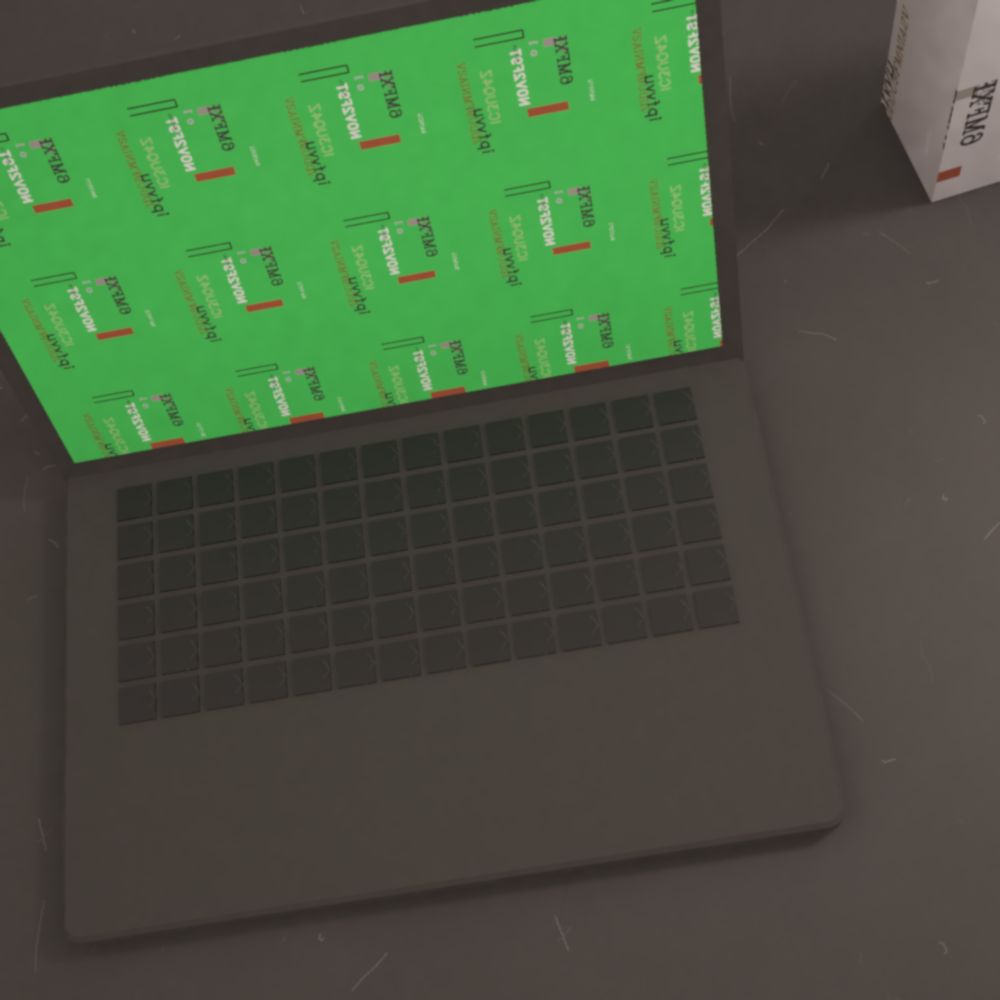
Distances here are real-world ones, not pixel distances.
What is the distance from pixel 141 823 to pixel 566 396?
25.6 centimetres

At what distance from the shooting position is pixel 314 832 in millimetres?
563

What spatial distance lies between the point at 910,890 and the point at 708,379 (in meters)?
0.23

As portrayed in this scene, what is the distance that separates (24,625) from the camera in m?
0.63

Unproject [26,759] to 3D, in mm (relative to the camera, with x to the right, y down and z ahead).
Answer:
(-204, 112, 606)

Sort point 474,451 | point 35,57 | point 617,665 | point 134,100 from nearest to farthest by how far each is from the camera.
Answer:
point 134,100 → point 617,665 → point 474,451 → point 35,57

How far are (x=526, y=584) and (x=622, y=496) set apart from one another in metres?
0.06

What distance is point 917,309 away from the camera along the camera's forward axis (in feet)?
2.08

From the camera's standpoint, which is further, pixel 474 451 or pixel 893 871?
pixel 474 451

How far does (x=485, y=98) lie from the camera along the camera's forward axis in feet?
1.71

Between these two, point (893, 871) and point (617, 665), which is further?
point (617, 665)

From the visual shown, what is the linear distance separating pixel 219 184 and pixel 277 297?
5.7cm

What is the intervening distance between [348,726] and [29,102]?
27.0cm

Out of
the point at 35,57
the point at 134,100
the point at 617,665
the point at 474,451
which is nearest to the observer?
the point at 134,100

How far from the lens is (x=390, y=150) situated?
0.54 meters

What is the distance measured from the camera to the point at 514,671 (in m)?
0.58

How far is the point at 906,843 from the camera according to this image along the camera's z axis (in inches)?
21.28

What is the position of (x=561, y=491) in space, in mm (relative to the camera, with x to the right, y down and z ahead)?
(27, -4, 607)

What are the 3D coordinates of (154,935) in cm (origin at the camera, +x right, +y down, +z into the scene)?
(-14.0, 17.6, 56.7)

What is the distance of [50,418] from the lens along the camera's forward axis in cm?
61.9

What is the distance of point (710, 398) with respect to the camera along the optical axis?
24.28 inches

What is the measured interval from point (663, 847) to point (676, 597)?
0.10m
